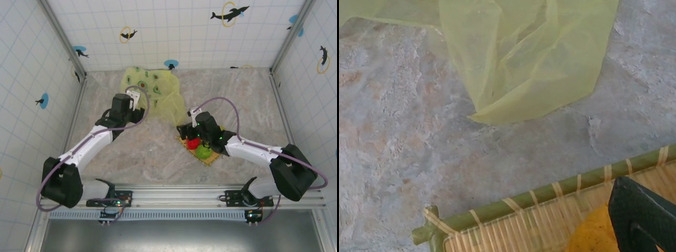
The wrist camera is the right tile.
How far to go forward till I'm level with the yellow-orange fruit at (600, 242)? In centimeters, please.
The yellow-orange fruit at (600, 242) is 2.4cm ahead.
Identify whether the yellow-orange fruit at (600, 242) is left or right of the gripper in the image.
The answer is right.
